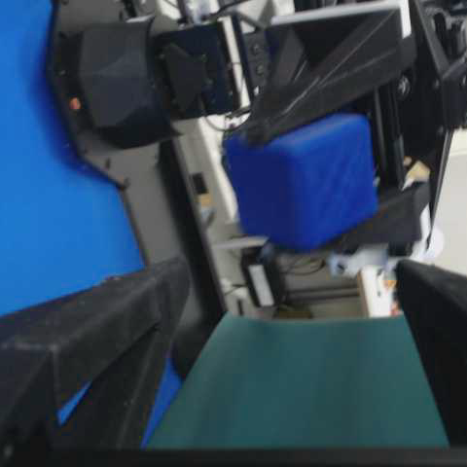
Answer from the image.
To grasp the blue block near column 305, row 189, what opening width is needed? Tell me briefly. -> Maybe 5.3 cm.
